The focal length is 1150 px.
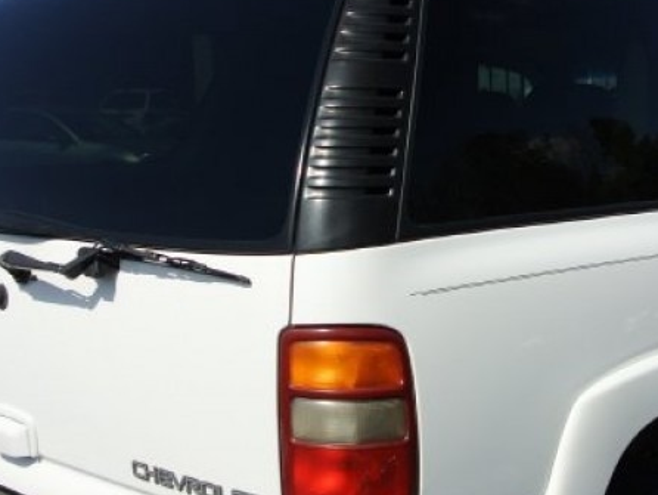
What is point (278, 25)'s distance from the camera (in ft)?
7.88

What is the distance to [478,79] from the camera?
7.94 feet

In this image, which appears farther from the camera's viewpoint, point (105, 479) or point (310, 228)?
point (105, 479)

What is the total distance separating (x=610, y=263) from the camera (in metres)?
2.52

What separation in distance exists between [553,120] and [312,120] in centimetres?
65

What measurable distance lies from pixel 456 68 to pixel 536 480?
86 centimetres

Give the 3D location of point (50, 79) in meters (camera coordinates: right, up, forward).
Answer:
(-0.68, 0.41, 2.96)

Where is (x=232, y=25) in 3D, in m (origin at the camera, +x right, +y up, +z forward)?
(-0.20, 0.46, 2.51)

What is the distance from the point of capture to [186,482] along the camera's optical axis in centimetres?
233

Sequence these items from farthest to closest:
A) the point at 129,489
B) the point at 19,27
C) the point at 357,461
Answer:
the point at 19,27, the point at 129,489, the point at 357,461

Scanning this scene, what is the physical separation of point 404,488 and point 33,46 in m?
1.64

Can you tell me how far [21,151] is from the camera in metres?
2.89

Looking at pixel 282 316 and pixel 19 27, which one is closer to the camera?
pixel 282 316

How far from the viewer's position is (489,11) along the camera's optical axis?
2504 mm

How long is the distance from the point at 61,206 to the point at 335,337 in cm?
84

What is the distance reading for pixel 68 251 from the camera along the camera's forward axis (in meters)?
2.51

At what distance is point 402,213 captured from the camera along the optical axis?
218cm

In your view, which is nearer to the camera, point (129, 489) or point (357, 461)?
point (357, 461)

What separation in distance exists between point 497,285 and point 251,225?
1.63ft

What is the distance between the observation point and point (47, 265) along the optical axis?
252cm

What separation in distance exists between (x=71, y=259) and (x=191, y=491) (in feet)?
1.84

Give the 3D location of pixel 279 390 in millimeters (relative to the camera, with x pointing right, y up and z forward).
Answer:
(-92, -267, 2138)

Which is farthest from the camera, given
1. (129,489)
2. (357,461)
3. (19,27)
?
(19,27)
